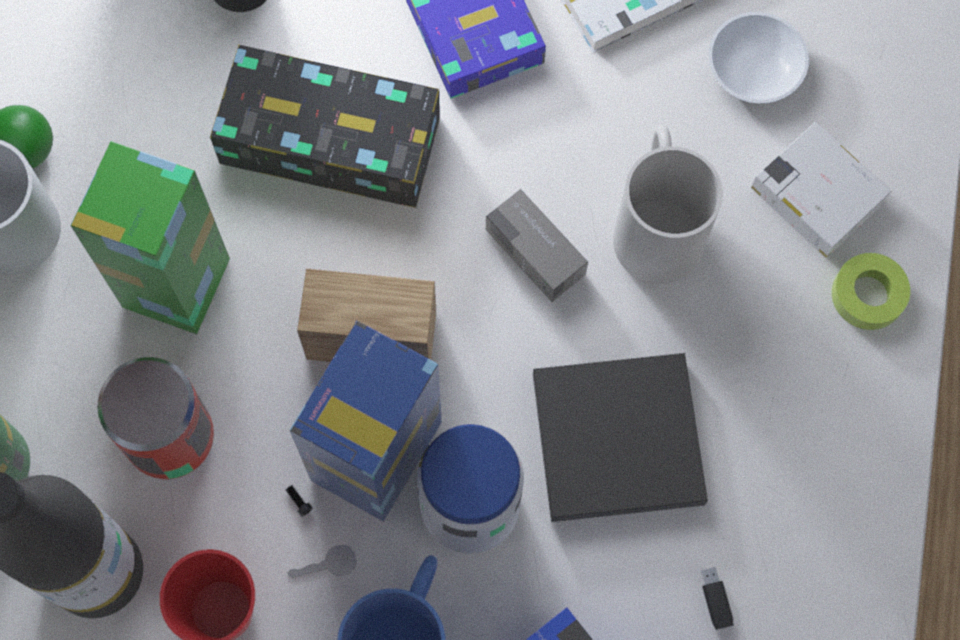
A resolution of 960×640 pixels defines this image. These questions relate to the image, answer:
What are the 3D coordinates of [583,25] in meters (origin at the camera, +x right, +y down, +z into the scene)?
(0.091, -0.260, 1.467)

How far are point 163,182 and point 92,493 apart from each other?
285 millimetres

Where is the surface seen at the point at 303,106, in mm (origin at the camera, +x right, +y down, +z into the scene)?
(-148, -179, 1390)

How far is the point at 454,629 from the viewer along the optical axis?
1.319m

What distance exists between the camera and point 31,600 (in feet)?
4.340

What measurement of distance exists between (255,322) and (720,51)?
471 millimetres

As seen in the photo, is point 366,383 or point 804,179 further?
point 804,179

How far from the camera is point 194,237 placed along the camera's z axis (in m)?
1.285

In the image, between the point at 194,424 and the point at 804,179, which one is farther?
the point at 804,179

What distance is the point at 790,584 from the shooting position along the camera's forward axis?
4.369 ft

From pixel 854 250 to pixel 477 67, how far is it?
359 millimetres

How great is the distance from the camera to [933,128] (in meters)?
1.454

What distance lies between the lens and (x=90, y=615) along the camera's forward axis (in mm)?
1302

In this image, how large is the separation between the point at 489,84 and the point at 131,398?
1.418 ft

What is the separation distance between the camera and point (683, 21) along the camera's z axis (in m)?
1.483

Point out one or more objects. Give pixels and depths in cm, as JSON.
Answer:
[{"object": "plug", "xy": [716, 599], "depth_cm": 131.8}, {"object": "jar", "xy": [470, 488], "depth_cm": 122.5}]

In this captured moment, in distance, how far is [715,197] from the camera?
133.1cm

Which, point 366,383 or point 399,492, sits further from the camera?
point 399,492
